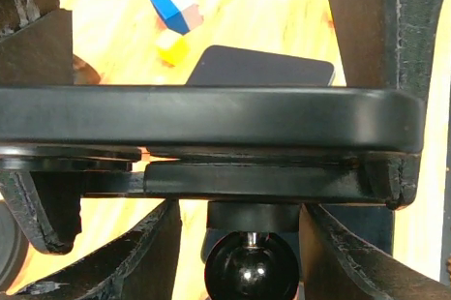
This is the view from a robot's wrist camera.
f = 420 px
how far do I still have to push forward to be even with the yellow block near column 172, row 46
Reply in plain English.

Ignoring sideways offset, the yellow block near column 172, row 46 is ahead of the fingertips along the tool axis by 300 millimeters.

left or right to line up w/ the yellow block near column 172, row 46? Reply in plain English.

Relative to the gripper, the yellow block near column 172, row 46 is on the left.

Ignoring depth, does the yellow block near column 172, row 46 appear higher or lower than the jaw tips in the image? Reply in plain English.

In the image, the yellow block near column 172, row 46 appears higher than the jaw tips.

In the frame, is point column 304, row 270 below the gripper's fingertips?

Yes.

